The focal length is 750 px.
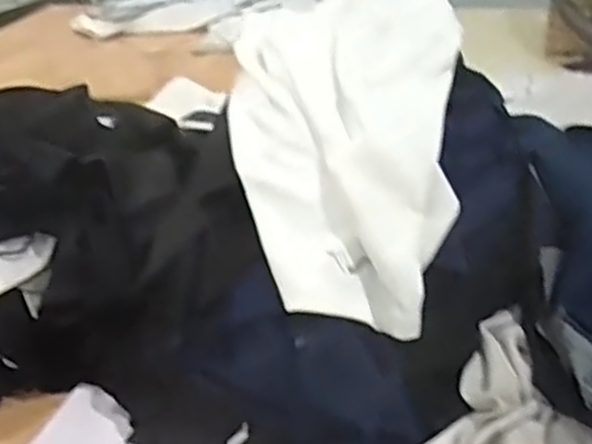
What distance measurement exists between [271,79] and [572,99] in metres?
0.958

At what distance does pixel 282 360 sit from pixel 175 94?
109.1 cm

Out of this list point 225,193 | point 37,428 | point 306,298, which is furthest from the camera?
point 37,428

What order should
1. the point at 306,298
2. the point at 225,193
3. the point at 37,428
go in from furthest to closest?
1. the point at 37,428
2. the point at 225,193
3. the point at 306,298

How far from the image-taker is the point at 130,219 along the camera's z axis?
2.926 ft

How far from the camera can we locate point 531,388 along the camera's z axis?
76.1 cm

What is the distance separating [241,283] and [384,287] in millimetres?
135

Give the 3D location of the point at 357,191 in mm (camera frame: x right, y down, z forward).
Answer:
(58, -29, 706)

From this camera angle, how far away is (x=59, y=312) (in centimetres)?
86.7

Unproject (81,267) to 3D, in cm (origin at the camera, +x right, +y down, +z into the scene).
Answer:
(-24.1, 5.1, 85.8)

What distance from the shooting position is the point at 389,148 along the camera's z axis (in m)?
0.734

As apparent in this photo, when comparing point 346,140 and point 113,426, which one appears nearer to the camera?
point 346,140

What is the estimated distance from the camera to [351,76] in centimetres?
76.9

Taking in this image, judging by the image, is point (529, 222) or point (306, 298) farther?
point (529, 222)

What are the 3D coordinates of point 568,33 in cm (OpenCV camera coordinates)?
(62.5, -43.2, 170.3)

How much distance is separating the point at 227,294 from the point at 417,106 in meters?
0.267

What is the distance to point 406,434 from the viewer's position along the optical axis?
721mm

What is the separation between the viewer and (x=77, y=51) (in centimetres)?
222.6

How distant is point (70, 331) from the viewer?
34.01 inches

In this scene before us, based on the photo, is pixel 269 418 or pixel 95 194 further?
pixel 95 194

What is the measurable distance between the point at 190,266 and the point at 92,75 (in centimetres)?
144.1

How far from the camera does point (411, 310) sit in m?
0.690

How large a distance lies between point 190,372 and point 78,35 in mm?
1830
